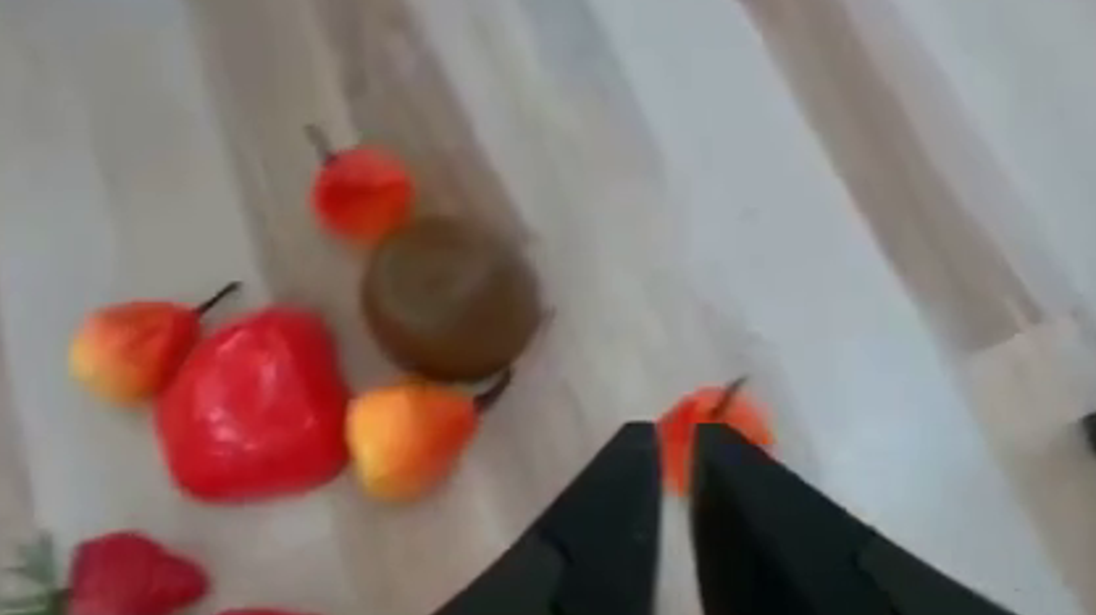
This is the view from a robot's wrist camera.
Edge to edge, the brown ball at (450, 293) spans 48mm.
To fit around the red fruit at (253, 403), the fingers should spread 53mm.
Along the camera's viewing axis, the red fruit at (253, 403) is 235mm out.
